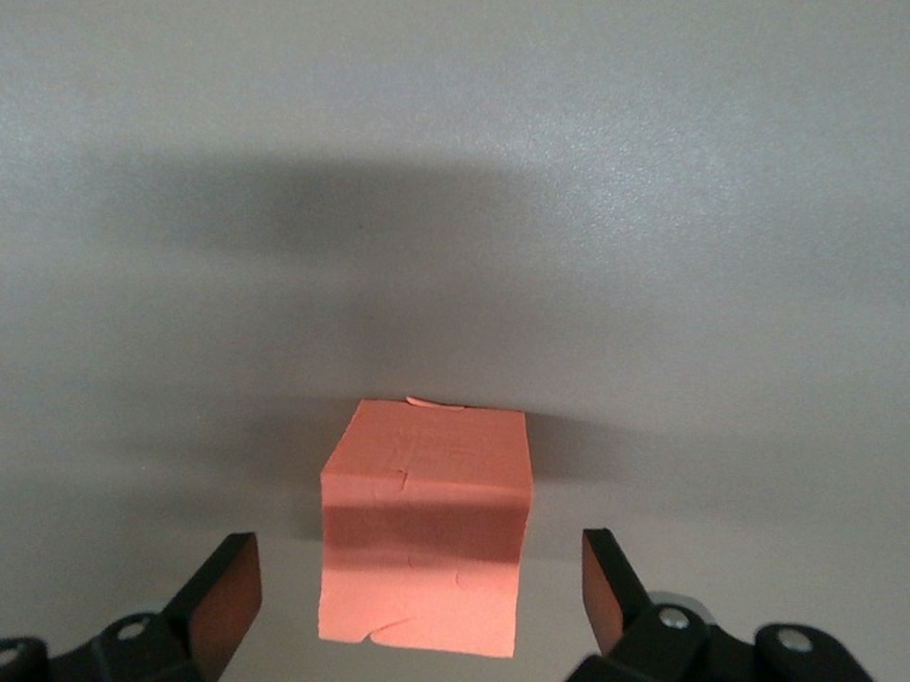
The orange block seen at <425, 549> is at a depth of 6.4 in.
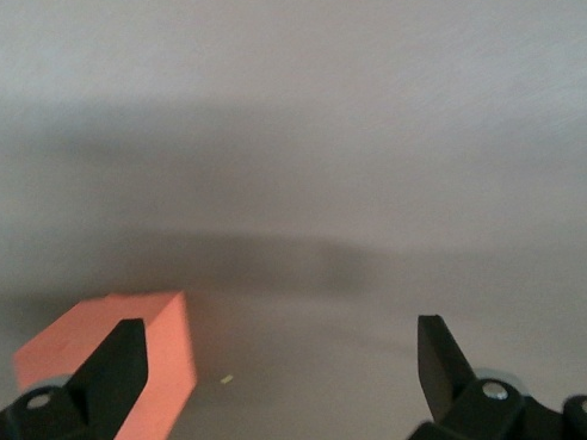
The orange block seen at <76, 349> is at a depth of 8.7 in.
